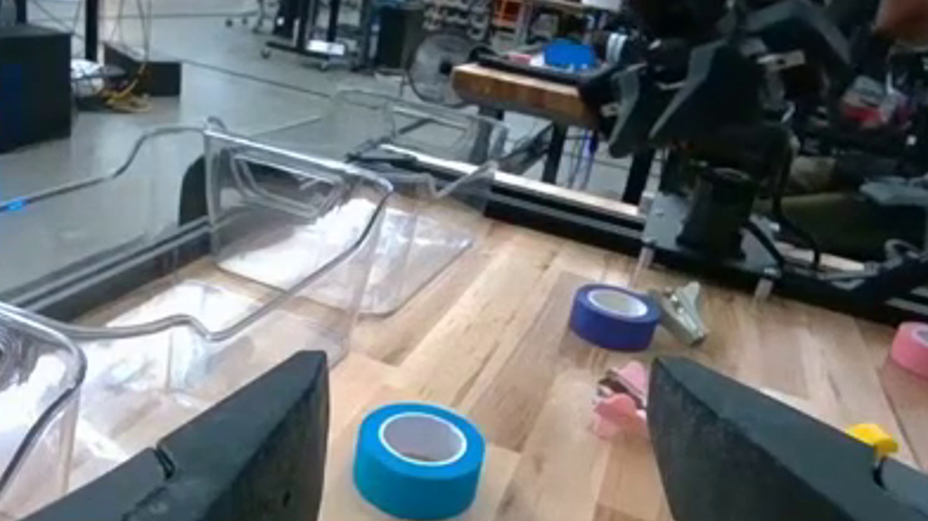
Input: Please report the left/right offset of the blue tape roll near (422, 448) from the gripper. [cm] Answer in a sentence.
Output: In the left-right direction, the blue tape roll near (422, 448) is displaced from the claw by 1.2 centimetres left.
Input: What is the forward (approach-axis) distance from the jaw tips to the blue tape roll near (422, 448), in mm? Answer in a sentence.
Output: Only counting the approach direction, the blue tape roll near (422, 448) is forward of the fingertip plane by 222 millimetres.
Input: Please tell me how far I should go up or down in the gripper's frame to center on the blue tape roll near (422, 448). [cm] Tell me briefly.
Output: The gripper should go 15.2 centimetres down.
